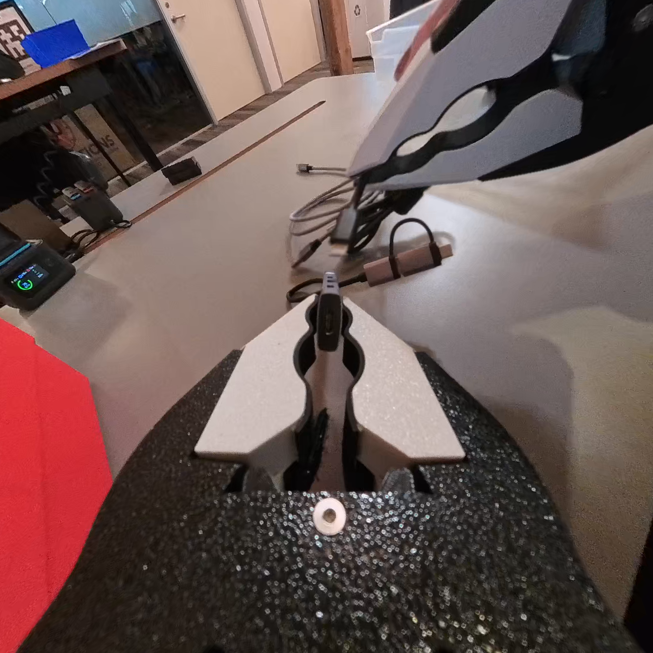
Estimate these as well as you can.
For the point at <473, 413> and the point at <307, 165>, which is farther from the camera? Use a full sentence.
Depth comparison of the point at <473, 413> and the point at <307, 165>: the farther is the point at <307, 165>.
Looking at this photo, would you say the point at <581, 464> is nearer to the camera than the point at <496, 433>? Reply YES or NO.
NO
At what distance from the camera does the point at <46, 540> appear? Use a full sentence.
The z-distance from the camera to the point at <46, 540> is 111 mm.
